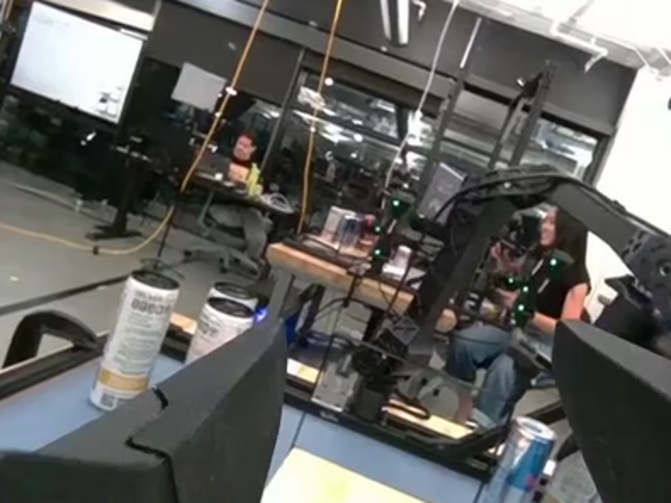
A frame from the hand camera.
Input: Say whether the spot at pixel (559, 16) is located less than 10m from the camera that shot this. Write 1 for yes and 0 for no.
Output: 1
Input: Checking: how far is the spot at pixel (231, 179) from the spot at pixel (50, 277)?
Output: 1.36m
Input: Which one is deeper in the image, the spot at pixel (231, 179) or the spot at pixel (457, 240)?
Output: the spot at pixel (231, 179)
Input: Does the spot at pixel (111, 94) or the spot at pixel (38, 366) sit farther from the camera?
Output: the spot at pixel (111, 94)
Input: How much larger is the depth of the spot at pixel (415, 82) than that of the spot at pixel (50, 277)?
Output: 1.24m
